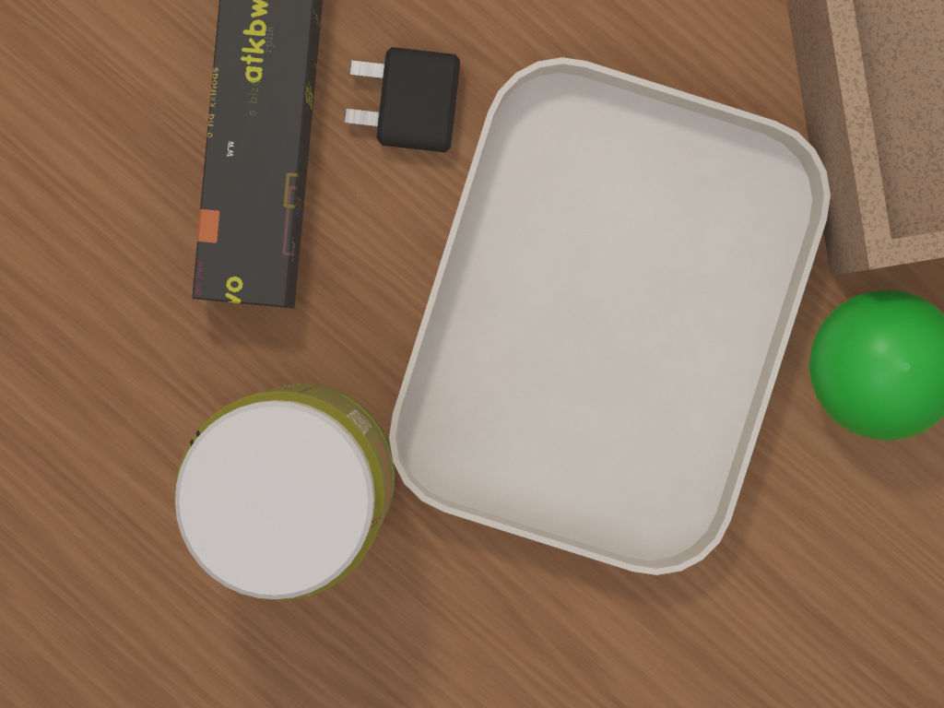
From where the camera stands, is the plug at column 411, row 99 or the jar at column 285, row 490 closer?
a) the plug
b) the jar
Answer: b) the jar
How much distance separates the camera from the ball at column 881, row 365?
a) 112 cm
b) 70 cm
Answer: b) 70 cm
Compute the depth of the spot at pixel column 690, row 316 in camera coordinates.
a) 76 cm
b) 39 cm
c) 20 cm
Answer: a) 76 cm
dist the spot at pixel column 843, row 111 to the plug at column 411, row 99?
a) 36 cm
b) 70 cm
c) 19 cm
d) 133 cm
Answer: c) 19 cm
